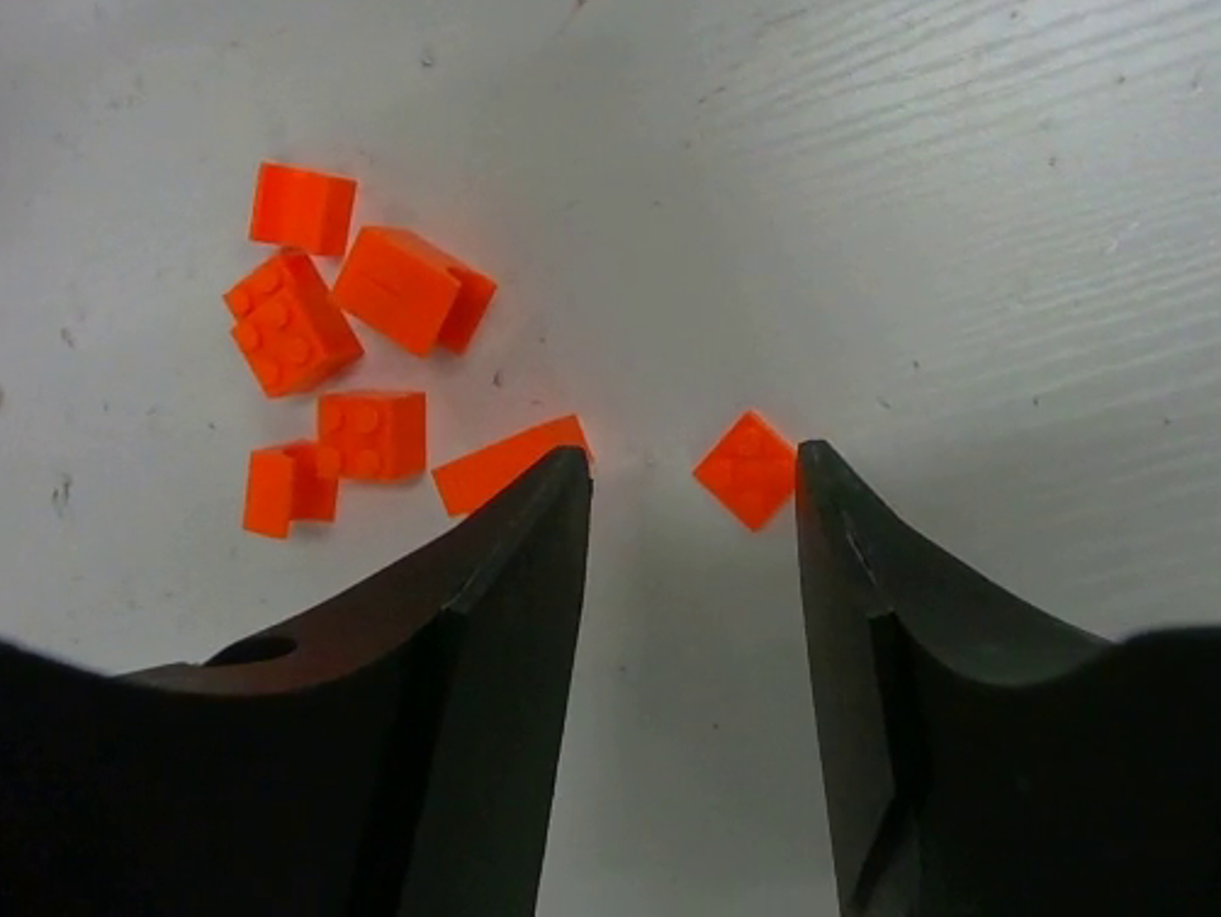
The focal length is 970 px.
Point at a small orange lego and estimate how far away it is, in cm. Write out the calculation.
Position in the image: (404, 285)
Edge pixels: (348, 256), (475, 329)
Size in pixels = sqrt((475 - 348)^2 + (329 - 256)^2) = 146 px
True size: about 2.7 cm
Distance = focal length * true size / size in pixels = 970 * 2.7 / 146 = 17.9 cm
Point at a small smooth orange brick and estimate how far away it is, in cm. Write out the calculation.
Position in the image: (750, 468)
Edge pixels: (722, 505), (783, 438)
Size in pixels = sqrt((783 - 722)^2 + (505 - 438)^2) = 91 px
True size: about 1.7 cm
Distance = focal length * true size / size in pixels = 970 * 1.7 / 91 = 18.1 cm
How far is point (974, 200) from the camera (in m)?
0.166
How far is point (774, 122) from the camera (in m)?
0.173
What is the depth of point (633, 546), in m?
0.183
